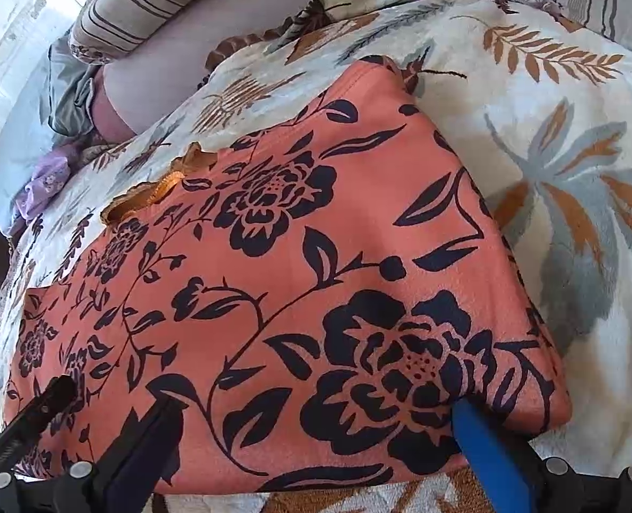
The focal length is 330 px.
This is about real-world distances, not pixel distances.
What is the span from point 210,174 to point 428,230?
0.195m

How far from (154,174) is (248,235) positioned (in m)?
0.277

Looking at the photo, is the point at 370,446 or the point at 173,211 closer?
the point at 370,446

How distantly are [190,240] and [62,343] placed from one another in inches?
6.75

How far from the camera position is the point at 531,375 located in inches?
3.13

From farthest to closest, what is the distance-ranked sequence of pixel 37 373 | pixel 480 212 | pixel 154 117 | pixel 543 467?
pixel 154 117, pixel 37 373, pixel 480 212, pixel 543 467

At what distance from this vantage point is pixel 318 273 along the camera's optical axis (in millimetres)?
139

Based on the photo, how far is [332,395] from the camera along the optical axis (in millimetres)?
103

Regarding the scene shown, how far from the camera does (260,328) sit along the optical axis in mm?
131

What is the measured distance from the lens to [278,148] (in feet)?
0.750

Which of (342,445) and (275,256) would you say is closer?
(342,445)

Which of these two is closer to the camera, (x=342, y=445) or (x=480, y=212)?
(x=342, y=445)

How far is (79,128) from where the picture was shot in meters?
0.589

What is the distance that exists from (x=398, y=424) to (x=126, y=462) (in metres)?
0.082

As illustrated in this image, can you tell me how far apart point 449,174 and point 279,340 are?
98 mm

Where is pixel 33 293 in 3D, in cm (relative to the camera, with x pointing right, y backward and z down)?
(-37.5, -31.5, 3.3)

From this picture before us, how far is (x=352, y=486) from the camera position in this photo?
8.9 cm

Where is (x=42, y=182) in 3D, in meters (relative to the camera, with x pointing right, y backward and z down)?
(-0.622, -0.550, -0.199)

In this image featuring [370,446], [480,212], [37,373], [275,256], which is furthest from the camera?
[37,373]

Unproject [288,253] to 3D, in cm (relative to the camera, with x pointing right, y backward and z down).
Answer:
(-1.3, -15.4, -0.2)

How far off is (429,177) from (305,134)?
109mm

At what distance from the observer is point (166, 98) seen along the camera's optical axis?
56.0 cm

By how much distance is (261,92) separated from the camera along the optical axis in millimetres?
370
